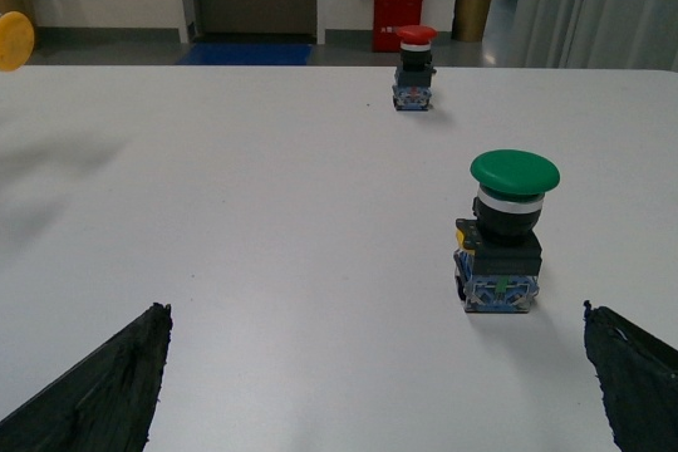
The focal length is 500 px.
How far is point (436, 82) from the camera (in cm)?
56.7
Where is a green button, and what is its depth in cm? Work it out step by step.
Pixel: (506, 171)
Endpoints: (471, 172), (559, 172)
Size in the image = 559 - 471 = 88 px
Physical size ≈ 3.7 cm
Distance = focal length · physical size / size in the image = 500 · 3.7 / 88 = 21.0 cm
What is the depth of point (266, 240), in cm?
30.5
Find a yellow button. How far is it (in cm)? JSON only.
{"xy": [9, 35], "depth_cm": 33.8}
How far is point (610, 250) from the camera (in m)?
0.297
